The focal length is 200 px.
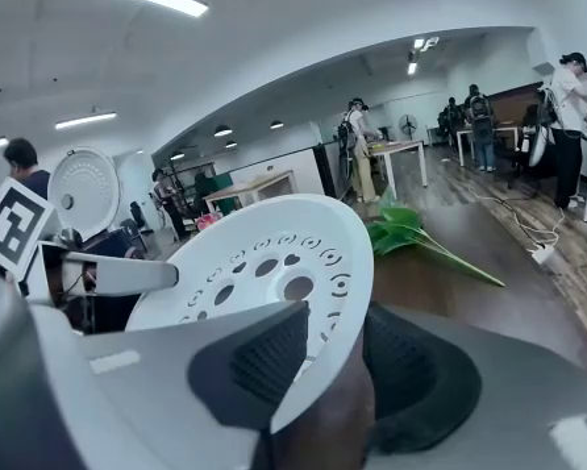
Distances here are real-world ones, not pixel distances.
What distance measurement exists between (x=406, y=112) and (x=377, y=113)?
81.6 centimetres

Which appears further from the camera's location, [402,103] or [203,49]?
[402,103]

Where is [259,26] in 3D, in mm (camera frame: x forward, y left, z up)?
(2013, 670, 2955)

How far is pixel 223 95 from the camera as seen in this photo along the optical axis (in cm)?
287.5

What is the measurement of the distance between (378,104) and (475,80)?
8.512 feet

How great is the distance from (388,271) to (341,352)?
0.30 m

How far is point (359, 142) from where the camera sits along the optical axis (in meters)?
2.37

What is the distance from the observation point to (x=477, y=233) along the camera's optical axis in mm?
302

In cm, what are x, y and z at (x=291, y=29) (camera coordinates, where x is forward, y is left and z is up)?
(189.0, 18.3, 274.8)

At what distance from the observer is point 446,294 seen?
0.24 metres

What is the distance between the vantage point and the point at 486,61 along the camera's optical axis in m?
1.78

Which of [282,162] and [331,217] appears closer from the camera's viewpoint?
[331,217]

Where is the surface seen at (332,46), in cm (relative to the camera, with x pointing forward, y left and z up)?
(181.7, -37.9, 236.5)

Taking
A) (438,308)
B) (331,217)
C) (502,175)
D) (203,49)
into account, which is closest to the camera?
(331,217)

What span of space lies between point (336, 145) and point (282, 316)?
332.7cm

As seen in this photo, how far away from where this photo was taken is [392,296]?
28.1cm

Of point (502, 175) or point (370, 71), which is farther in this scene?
point (370, 71)

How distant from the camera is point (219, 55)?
2.50 metres

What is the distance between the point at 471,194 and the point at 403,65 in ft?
14.17

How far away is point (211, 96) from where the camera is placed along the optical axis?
117.49 inches

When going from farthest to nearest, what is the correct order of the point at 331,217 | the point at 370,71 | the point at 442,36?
the point at 370,71 > the point at 442,36 > the point at 331,217

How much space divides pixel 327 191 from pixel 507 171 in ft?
9.59

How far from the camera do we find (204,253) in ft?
0.62
